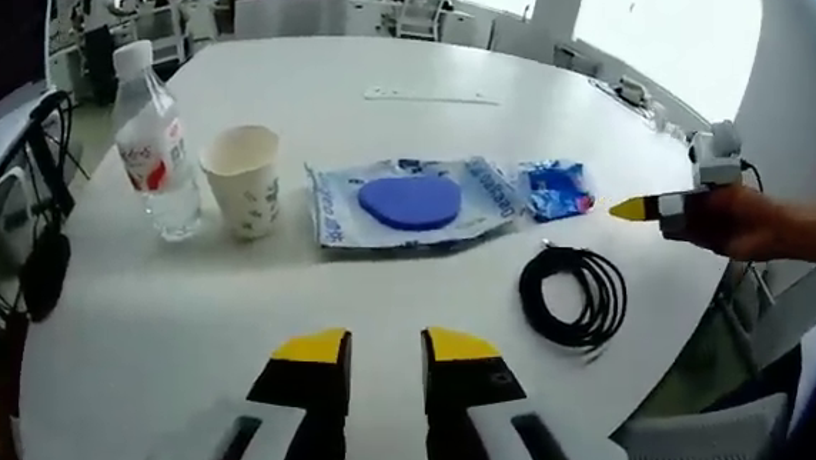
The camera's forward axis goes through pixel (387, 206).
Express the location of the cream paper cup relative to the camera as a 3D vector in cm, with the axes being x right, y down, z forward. (-10.2, -1.3, 20.1)
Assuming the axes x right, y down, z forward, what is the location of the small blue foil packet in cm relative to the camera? (22.9, -1.5, 36.0)
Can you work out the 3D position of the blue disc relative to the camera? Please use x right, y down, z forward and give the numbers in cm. (2.7, 0.3, 29.5)
